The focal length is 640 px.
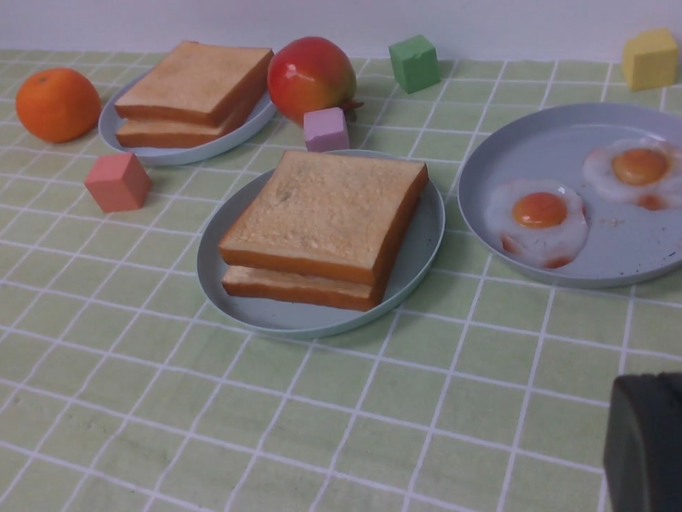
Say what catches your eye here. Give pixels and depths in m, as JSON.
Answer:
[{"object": "egg plate", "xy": [610, 246], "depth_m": 0.421}]

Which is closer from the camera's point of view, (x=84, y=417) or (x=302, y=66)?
(x=84, y=417)

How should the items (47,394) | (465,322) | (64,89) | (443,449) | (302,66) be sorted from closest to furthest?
(443,449), (465,322), (47,394), (302,66), (64,89)

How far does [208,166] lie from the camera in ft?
1.979

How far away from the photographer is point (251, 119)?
2.052 feet

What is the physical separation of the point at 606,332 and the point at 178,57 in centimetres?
51.4

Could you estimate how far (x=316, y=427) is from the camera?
0.385 metres

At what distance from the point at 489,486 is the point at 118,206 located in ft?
1.315

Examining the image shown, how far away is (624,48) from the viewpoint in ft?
1.748

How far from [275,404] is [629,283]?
23.4 cm

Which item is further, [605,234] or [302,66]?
[302,66]

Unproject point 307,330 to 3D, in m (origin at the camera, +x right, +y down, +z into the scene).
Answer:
(-0.021, 0.047, 0.411)

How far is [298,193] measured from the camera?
1.555ft

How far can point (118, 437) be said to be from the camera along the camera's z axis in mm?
416

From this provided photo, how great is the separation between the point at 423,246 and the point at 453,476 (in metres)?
0.174

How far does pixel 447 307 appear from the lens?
42.4 cm

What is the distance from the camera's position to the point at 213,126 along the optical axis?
0.606 m

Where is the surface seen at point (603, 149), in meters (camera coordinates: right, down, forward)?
(0.200, -0.081, 0.480)
